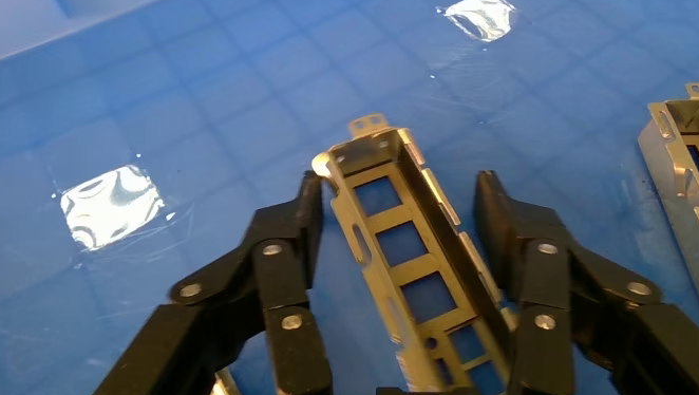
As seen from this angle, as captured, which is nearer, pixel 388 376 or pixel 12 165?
pixel 388 376

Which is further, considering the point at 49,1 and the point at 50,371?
the point at 49,1

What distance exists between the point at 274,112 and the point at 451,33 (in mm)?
102

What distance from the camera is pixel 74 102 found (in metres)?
0.224

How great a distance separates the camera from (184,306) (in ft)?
0.334

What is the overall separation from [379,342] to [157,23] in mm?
204

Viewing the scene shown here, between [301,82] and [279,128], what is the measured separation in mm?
28

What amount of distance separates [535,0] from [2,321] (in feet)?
0.938

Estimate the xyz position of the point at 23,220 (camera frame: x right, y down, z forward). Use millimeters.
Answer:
(-133, 9, 194)

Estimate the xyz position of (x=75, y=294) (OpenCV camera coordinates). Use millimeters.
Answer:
(-102, 36, 177)

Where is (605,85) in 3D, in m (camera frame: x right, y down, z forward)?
(0.124, -0.055, 0.214)

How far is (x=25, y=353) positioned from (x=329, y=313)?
10.7 cm

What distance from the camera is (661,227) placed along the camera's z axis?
174mm

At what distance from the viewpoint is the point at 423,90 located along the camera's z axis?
8.59 inches

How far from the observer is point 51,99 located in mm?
226

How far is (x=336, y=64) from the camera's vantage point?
8.92 inches

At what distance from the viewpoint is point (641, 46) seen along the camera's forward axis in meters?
0.225

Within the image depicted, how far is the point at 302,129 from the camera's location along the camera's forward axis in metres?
0.209

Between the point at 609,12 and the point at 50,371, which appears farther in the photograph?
the point at 609,12

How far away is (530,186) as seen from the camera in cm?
18.9

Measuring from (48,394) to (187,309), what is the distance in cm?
9.8
